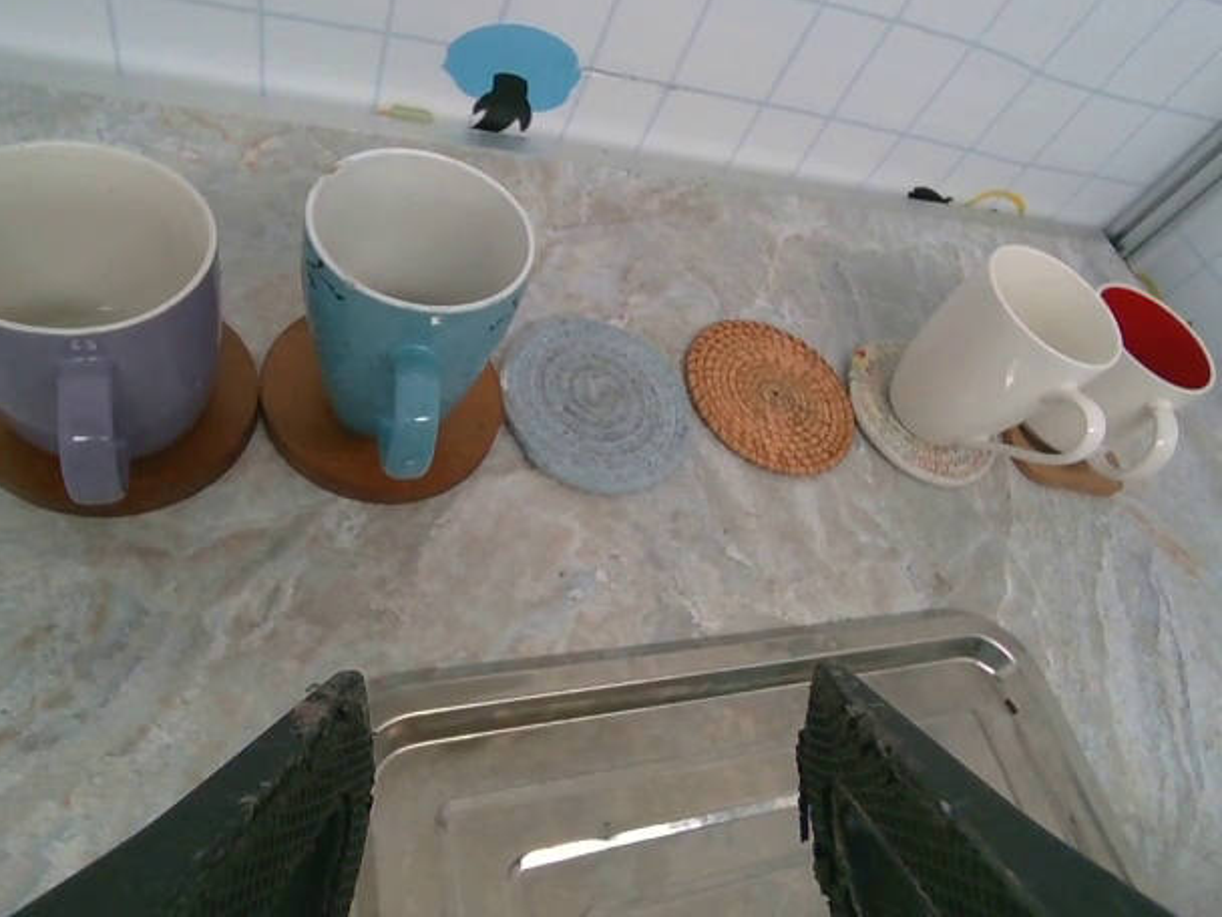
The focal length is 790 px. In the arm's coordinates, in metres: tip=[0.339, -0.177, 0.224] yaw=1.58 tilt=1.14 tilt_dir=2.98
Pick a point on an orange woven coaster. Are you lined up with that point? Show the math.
Orange woven coaster: at (770, 397)
Spot straight below the gripper: (369, 898)
Error right in the picture ≈ 0.187 m
Error up in the picture ≈ 0.254 m
Picture right, in the arm's axes = (cos(yaw), sin(yaw)) = (cos(1.58), sin(1.58)) = (-0.009, 1.000)
Picture up, in the arm's axes = (-sin(yaw), cos(yaw)) = (-1.000, -0.009)
Move = error right × picture right + error up × picture up = 0.187 × (-0.009, 1.000) + 0.254 × (-1.000, -0.009) = (-0.256, 0.185) m
Target = tip + move = (0.339, -0.177) + (-0.256, 0.185) = (0.083, 0.008) m
Length of the move = √((-0.256)² + 0.185²) = 0.316 m
Lined up (within 0.02 m)? 0.316 ≥ 0.02, so no
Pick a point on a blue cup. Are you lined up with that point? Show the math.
Blue cup: at (413, 284)
Spot straight below the gripper: (369, 898)
Error right in the picture ≈ -0.022 m (as if seen from straight overhead; perspective puts the point's pixel right of the landing spot)
Error up in the picture ≈ 0.220 m
Picture right, in the arm's axes = (cos(yaw), sin(yaw)) = (cos(1.58), sin(1.58)) = (-0.009, 1.000)
Picture up, in the arm's axes = (-sin(yaw), cos(yaw)) = (-1.000, -0.009)
Move = error right × picture right + error up × picture up = -0.022 × (-0.009, 1.000) + 0.220 × (-1.000, -0.009) = (-0.220, -0.024) m
Target = tip + move = (0.339, -0.177) + (-0.220, -0.024) = (0.119, -0.201) m
Length of the move = √((-0.220)² + (-0.024)²) = 0.221 m
Lined up (within 0.02 m)? 0.221 ≥ 0.02, so no
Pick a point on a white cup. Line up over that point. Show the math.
White cup: at (999, 364)
Spot straight below the gripper: (369, 898)
Error right in the picture ≈ 0.269 m
Error up in the picture ≈ 0.235 m
Picture right, in the arm's axes = (cos(yaw), sin(yaw)) = (cos(1.58), sin(1.58)) = (-0.009, 1.000)
Picture up, in the arm's axes = (-sin(yaw), cos(yaw)) = (-1.000, -0.009)
Move = error right × picture right + error up × picture up = 0.269 × (-0.009, 1.000) + 0.235 × (-1.000, -0.009) = (-0.237, 0.267) m
Target = tip + move = (0.339, -0.177) + (-0.237, 0.267) = (0.102, 0.090) m
Length of the move = √((-0.237)² + 0.267²) = 0.357 m
Lined up to begin with (within 0.02 m)? 0.357 ≥ 0.02, so no
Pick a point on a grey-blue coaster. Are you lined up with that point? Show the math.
Grey-blue coaster: at (597, 401)
Spot straight below the gripper: (369, 898)
Error right in the picture ≈ 0.081 m
Error up in the picture ≈ 0.224 m
Picture right, in the arm's axes = (cos(yaw), sin(yaw)) = (cos(1.58), sin(1.58)) = (-0.009, 1.000)
Picture up, in the arm's axes = (-sin(yaw), cos(yaw)) = (-1.000, -0.009)
Move = error right × picture right + error up × picture up = 0.081 × (-0.009, 1.000) + 0.224 × (-1.000, -0.009) = (-0.225, 0.079) m
Target = tip + move = (0.339, -0.177) + (-0.225, 0.079) = (0.114, -0.098) m
Length of the move = √((-0.225)² + 0.079²) = 0.238 m
Lined up (within 0.02 m)? 0.238 ≥ 0.02, so no
